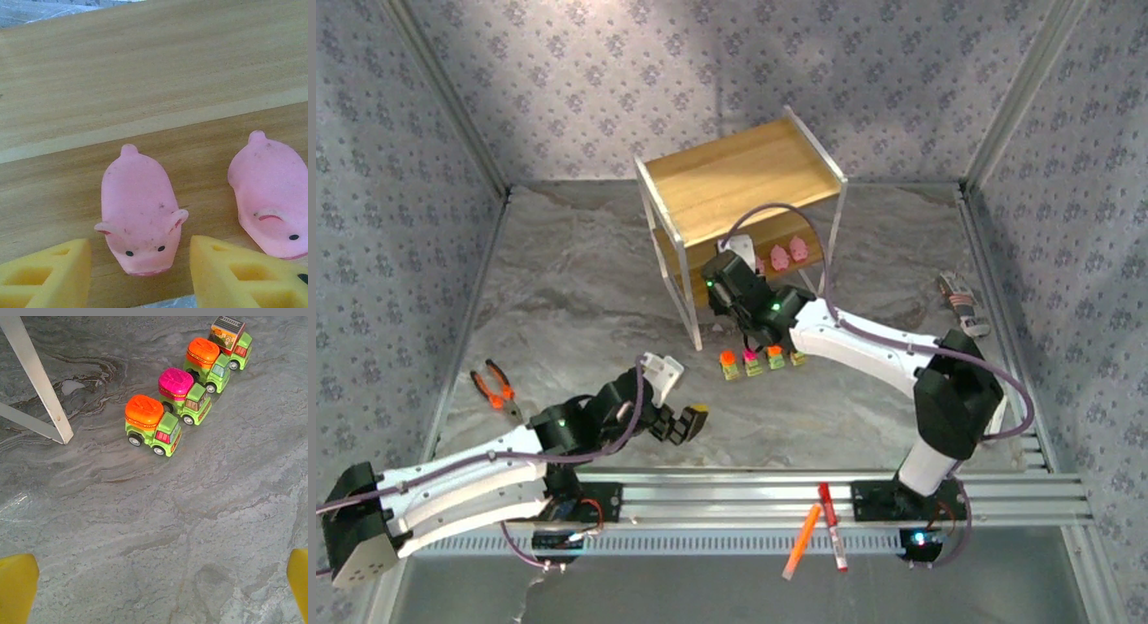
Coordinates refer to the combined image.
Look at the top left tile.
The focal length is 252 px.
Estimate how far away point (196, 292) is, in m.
0.09
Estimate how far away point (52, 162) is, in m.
0.13
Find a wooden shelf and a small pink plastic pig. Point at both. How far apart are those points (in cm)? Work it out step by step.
Wooden shelf: pixel (123, 77), depth ≈ 15.5 cm
Small pink plastic pig: pixel (136, 199), depth ≈ 9.2 cm
Offset in the image plane ≈ 6.5 cm
Depth offset = 15.5 - 9.2 = 6.3 cm
Distance = √(offset in the image plane² + depth offset²) = √(6.5² + 6.3²) = 9.1 cm
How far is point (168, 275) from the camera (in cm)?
10.3
